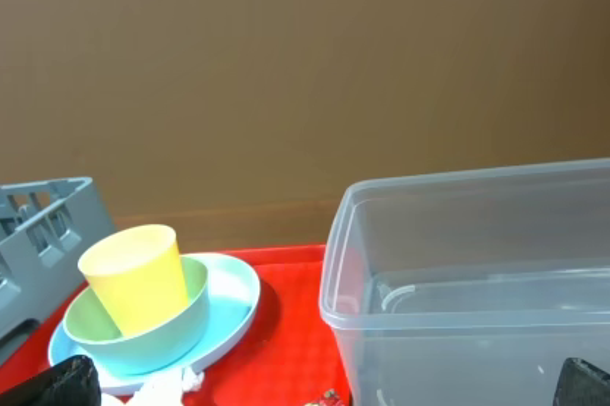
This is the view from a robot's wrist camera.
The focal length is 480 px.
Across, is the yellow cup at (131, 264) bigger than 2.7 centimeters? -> Yes
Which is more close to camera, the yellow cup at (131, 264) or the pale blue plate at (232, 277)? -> The yellow cup
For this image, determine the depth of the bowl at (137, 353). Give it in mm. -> 347 millimeters
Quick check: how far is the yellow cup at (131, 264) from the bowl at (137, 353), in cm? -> 6.5 centimeters
